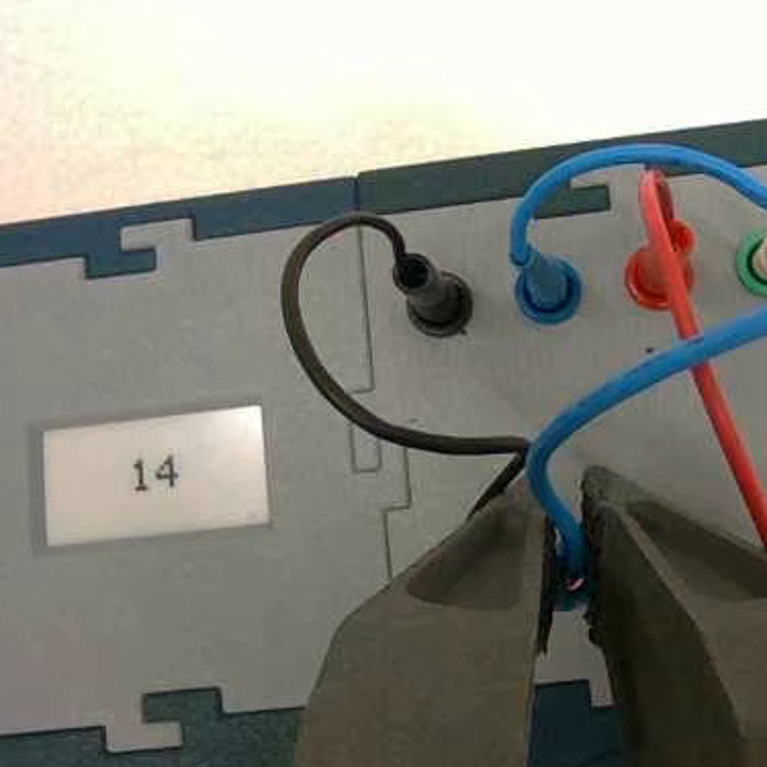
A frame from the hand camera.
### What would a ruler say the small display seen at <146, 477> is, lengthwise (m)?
~0.048m.

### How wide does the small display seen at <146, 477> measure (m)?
~0.025m.

